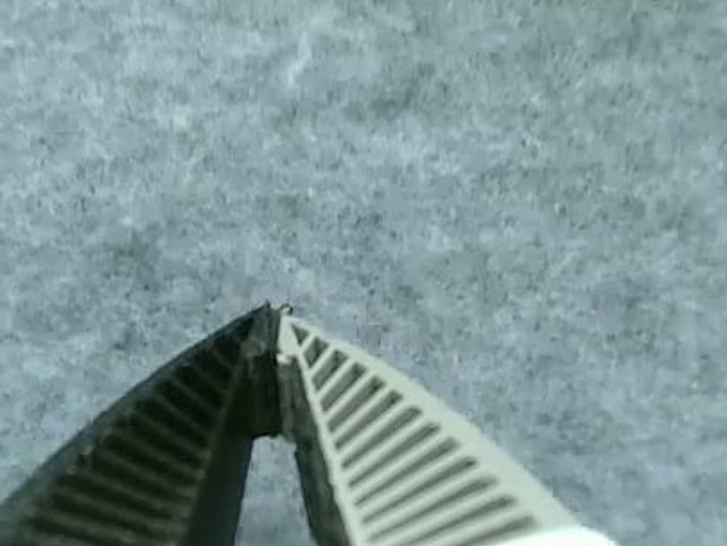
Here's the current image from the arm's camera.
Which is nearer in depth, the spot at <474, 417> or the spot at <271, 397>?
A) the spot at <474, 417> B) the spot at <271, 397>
B
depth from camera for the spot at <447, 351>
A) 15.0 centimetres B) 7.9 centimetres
A
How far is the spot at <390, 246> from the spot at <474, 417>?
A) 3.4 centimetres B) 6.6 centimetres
A
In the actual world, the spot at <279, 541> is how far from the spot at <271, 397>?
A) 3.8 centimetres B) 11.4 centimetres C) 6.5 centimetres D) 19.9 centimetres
A
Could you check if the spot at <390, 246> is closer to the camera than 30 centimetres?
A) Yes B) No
A
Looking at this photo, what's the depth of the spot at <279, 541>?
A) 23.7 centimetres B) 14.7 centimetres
B
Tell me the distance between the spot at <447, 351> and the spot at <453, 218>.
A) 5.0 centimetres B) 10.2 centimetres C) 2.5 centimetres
C
